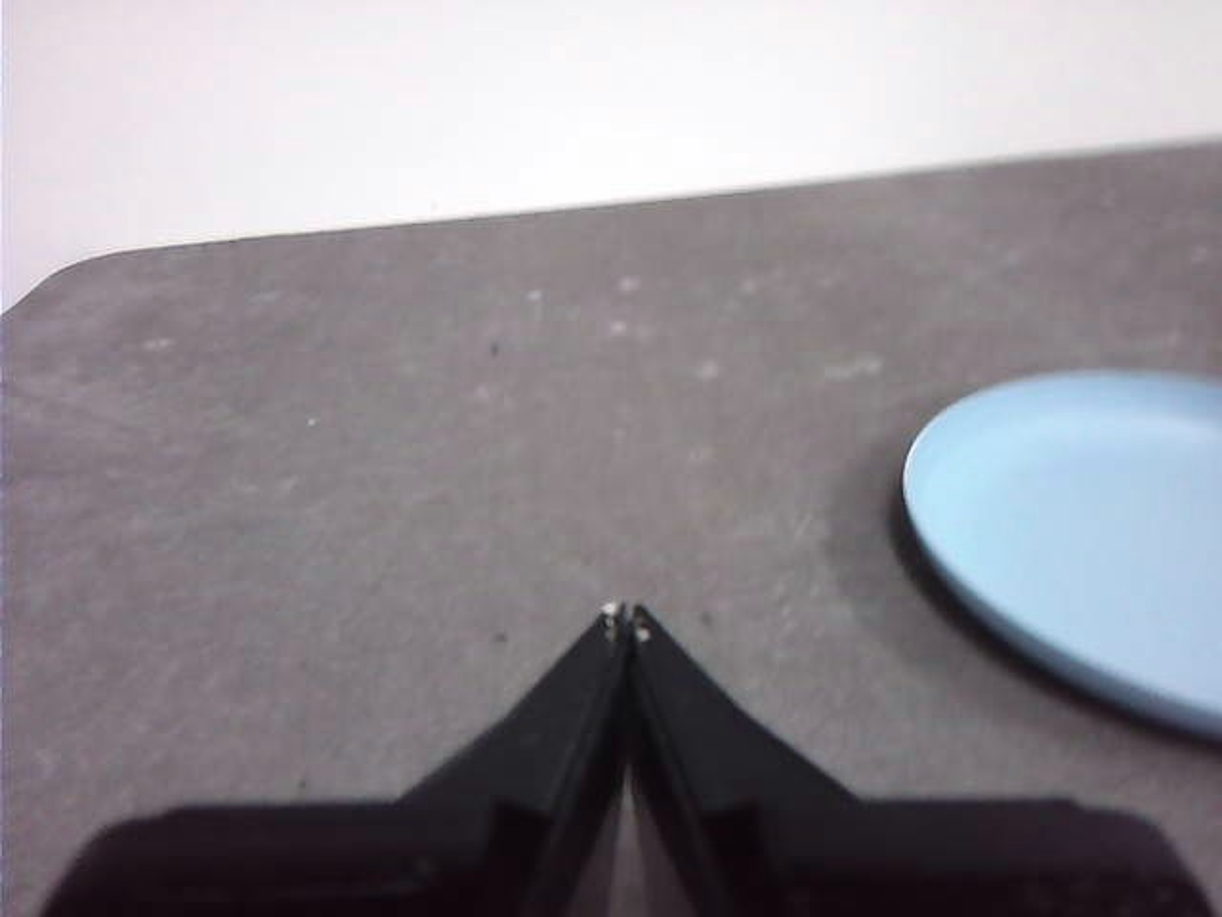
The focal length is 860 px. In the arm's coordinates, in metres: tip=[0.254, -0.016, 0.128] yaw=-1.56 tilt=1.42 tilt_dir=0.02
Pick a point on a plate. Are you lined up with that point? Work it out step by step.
Plate: at (1062, 495)
Spot straight below the gripper: below the image
Offset right in the image ≈ 0.170 m
Offset up in the image ≈ 0.197 m
Image right, in the arm's axes = (cos(yaw), sin(yaw)) = (cos(-1.56), sin(-1.56)) = (0.011, -1.000)
Image up, in the arm's axes = (-sin(yaw), cos(yaw)) = (1.000, 0.011)
Move = offset right · image right + offset up · image up = 0.170 · (0.011, -1.000) + 0.197 · (1.000, 0.011) = (0.199, -0.168) m
New position = tip + move = (0.254, -0.016) + (0.199, -0.168) = (0.453, -0.184) m
Distance to move = √(0.199² + (-0.168)²) = 0.260 m
Lined up (within 0.02 m)? 0.260 ≥ 0.02, so no
